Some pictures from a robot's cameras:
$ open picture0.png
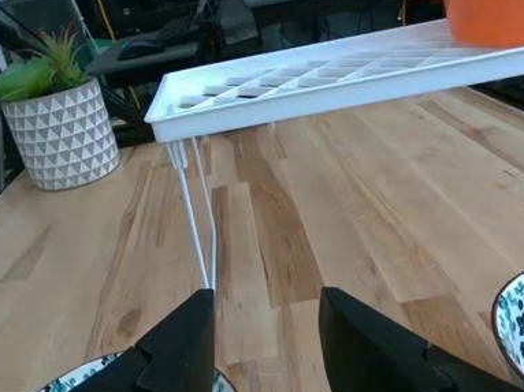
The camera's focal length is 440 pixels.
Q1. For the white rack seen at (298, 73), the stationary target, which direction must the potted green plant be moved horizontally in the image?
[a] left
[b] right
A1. b

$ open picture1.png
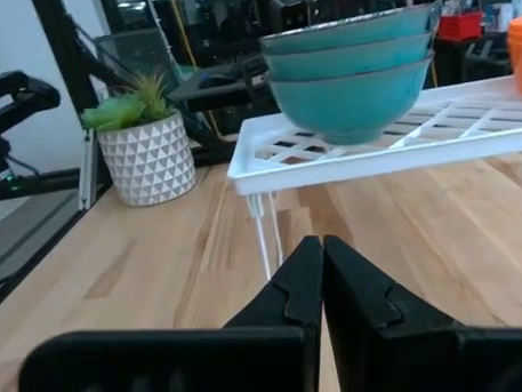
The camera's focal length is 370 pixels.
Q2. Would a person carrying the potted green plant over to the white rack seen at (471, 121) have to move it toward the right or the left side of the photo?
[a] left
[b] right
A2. b

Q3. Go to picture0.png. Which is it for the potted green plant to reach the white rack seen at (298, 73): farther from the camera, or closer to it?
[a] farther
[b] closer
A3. b

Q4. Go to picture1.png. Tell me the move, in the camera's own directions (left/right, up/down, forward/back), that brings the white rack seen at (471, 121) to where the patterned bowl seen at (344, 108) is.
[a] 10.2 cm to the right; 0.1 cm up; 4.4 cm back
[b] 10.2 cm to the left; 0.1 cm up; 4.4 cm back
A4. b

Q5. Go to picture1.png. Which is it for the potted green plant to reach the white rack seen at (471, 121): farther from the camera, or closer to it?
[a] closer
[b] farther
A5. a

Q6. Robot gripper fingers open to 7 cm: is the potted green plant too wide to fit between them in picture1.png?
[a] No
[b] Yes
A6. b

